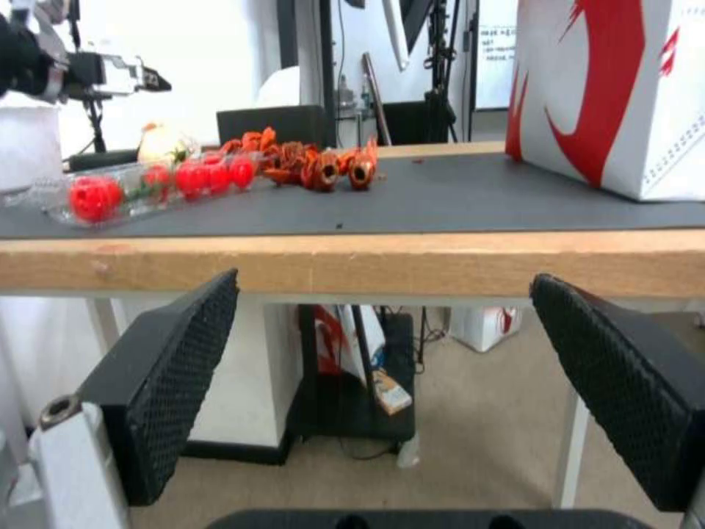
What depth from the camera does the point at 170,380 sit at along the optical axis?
0.264ft

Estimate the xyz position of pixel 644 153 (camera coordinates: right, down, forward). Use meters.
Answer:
(0.216, -0.063, 0.263)

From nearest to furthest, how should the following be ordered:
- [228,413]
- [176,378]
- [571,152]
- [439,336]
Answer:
1. [176,378]
2. [571,152]
3. [228,413]
4. [439,336]

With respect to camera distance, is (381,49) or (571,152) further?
(381,49)

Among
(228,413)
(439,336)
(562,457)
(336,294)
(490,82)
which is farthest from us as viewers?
(490,82)

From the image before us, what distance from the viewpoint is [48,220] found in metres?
0.334

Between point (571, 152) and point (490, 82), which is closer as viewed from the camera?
point (571, 152)

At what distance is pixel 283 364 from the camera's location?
1188 mm

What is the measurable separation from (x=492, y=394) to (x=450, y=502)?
0.452 meters

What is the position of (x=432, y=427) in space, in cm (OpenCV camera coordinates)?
(27.3, 42.3, 125.0)

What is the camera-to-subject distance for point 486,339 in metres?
1.594

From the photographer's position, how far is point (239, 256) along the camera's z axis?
0.777ft

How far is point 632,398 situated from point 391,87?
2.863 meters

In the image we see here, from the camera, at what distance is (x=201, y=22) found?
83.9cm

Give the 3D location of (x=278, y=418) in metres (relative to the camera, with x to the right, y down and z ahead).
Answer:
(-0.246, 0.371, 1.159)

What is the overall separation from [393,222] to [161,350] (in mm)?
204

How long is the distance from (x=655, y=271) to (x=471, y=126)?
2534 millimetres

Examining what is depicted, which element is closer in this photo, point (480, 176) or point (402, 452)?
point (480, 176)

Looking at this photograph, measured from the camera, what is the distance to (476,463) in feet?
3.667

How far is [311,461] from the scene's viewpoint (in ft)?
3.792

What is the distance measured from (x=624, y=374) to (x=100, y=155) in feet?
3.111

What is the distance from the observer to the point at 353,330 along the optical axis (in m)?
1.239

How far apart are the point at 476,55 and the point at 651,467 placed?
262.5 centimetres
